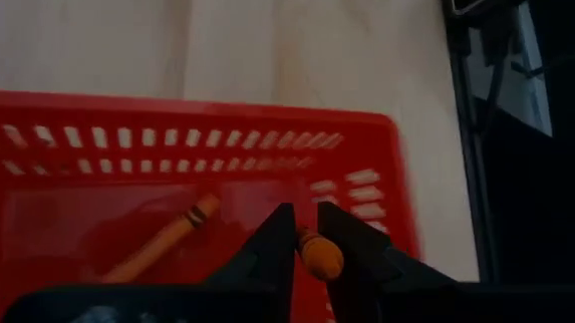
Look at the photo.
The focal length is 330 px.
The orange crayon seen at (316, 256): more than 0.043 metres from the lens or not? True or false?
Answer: True.
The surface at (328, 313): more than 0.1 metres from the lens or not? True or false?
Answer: True.
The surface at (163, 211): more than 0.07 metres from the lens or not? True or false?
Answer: True.
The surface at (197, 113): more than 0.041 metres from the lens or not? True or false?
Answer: True.
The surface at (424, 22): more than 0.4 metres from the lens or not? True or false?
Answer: False.
